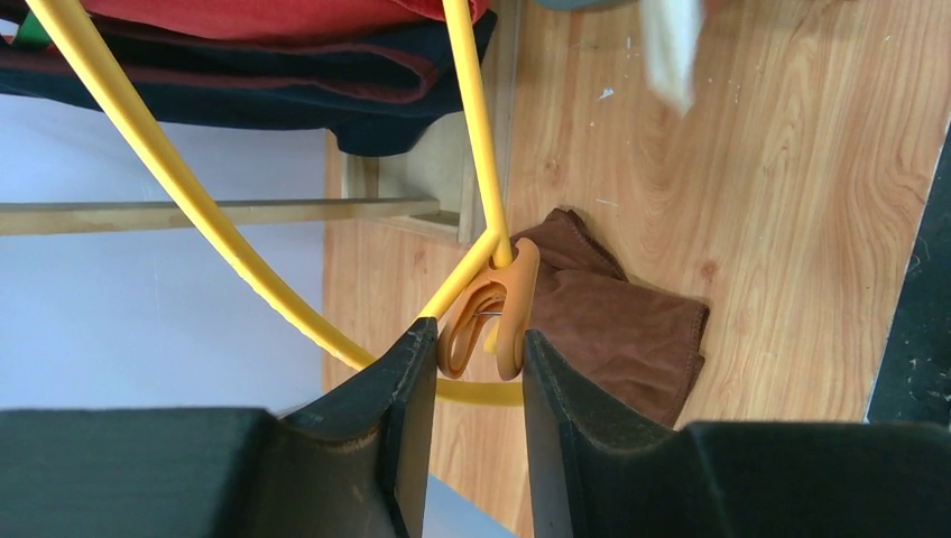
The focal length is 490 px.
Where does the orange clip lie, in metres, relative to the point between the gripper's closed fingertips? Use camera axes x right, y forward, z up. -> 0.006, 0.005, 0.015
